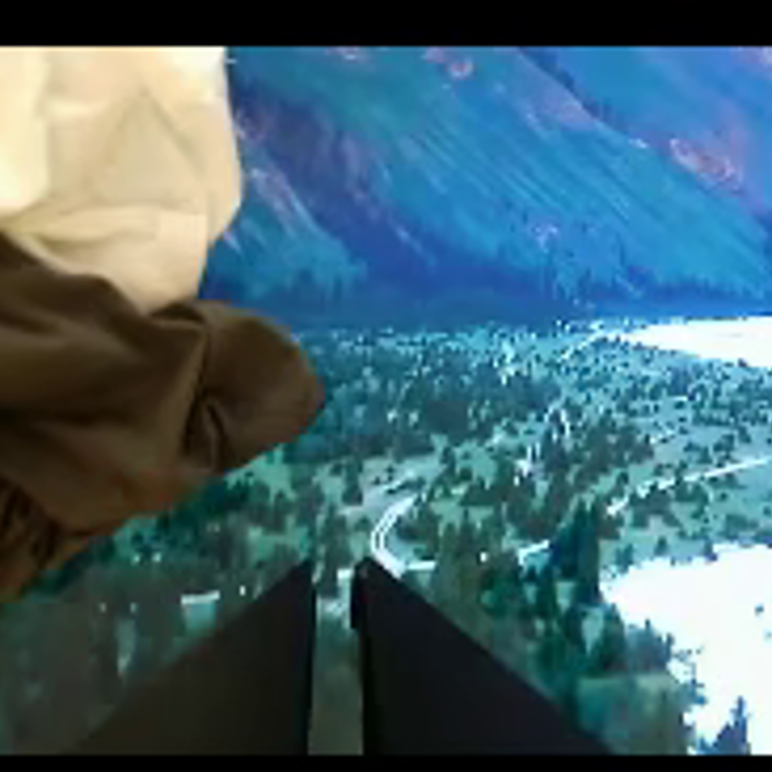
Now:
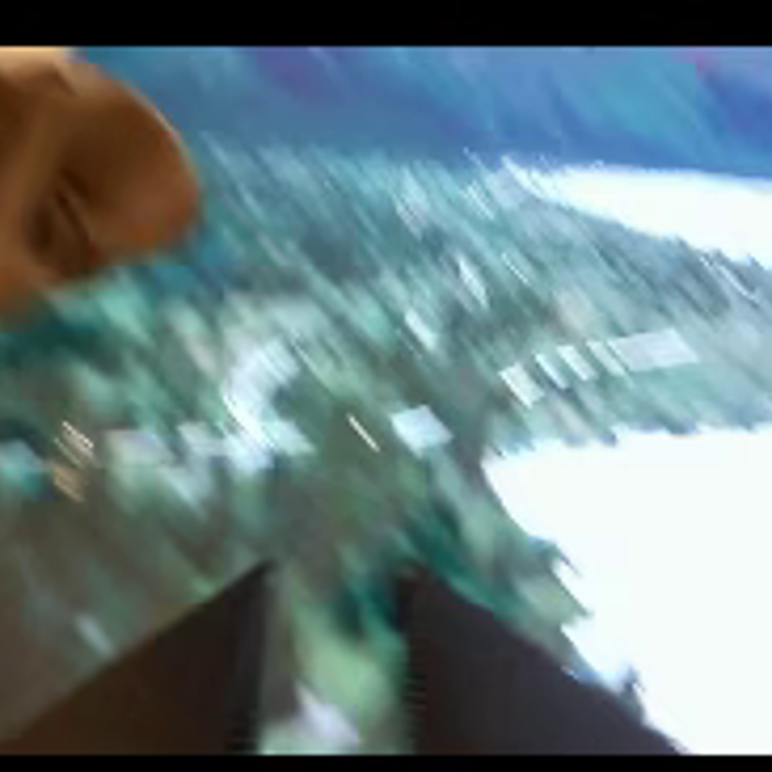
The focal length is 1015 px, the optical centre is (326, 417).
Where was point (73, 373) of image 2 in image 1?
[232, 535]
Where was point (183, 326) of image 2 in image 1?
[327, 487]
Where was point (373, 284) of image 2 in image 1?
[487, 441]
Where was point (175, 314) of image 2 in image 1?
[313, 478]
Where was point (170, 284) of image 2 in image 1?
[307, 453]
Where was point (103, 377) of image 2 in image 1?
[257, 537]
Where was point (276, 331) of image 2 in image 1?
[401, 487]
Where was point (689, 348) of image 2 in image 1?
out of view
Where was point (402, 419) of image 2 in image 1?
[519, 559]
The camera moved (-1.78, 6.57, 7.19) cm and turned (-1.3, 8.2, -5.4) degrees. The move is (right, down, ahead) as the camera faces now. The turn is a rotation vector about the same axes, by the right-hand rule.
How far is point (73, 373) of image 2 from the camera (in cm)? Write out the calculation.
Same point in image 1: (232, 535)
Lens distortion: small
Without the rotation = (232, 535) rotated by (1.3, -8.2, 5.4) degrees = (73, 498)
Disparity in y = 498 - 373 = 125 px
Pixels from centre = 498 - 417 = 81 px
Depth = (focal length * move down - pixels from centre * move ahead) / disparity = (1015 * 6.57 - 81 * 7.19) / 125 = (6668.55 - 582.39) / 125 = 6086.16 / 125 = 48.7 cm
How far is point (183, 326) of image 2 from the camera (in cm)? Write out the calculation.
Same point in image 1: (327, 487)
Lens distortion: small
Without the rotation = (327, 487) rotated by (1.3, -8.2, 5.4) degrees = (175, 457)
Disparity in y = 457 - 326 = 131 px
Pixels from centre = 457 - 417 = 40 px
Depth = (focal length * move down - pixels from centre * move ahead) / disparity = (1015 * 6.57 - 40 * 7.19) / 131 = (6668.55 - 287.6) / 131 = 6380.95 / 131 = 48.7 cm
